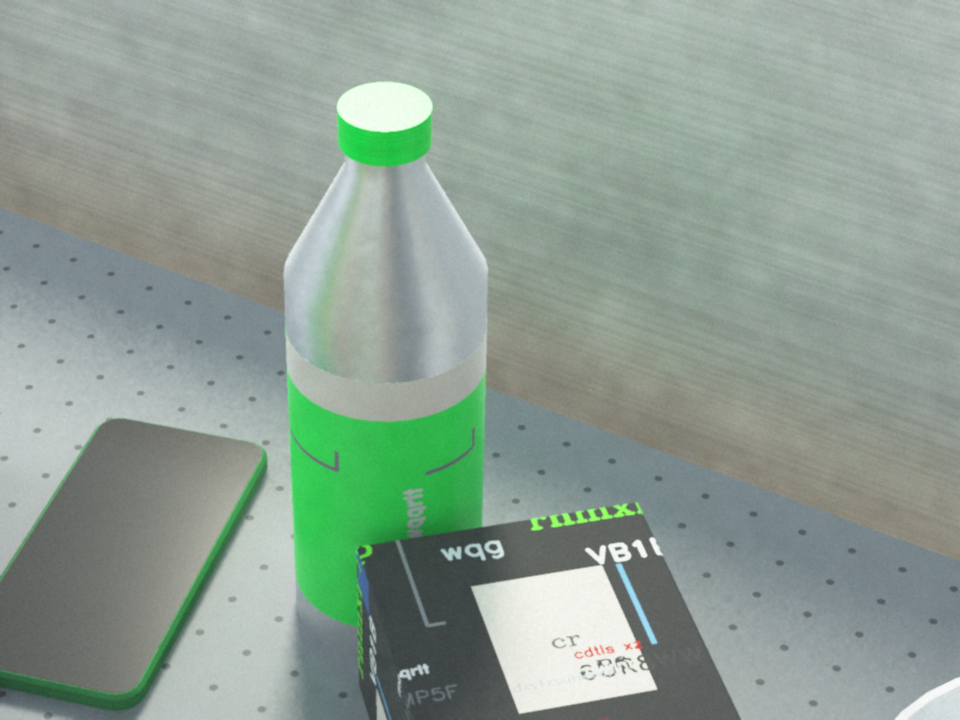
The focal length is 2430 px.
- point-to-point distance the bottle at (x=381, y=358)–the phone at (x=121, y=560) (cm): 16.6
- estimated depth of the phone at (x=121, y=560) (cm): 89.8
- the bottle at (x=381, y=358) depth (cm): 78.9
